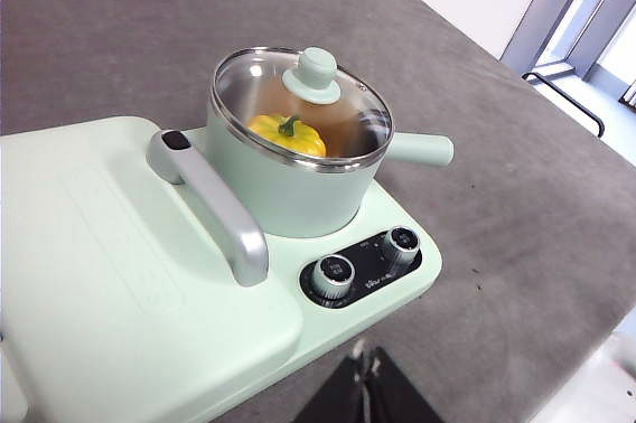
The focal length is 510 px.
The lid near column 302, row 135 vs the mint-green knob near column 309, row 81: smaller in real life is the mint-green knob.
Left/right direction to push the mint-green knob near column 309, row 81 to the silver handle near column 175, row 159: left.
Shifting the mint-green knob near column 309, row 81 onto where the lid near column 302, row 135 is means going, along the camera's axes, 1.1 cm left, 3.4 cm down and 4.5 cm forward.
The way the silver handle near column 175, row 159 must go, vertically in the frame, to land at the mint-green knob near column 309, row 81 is up.
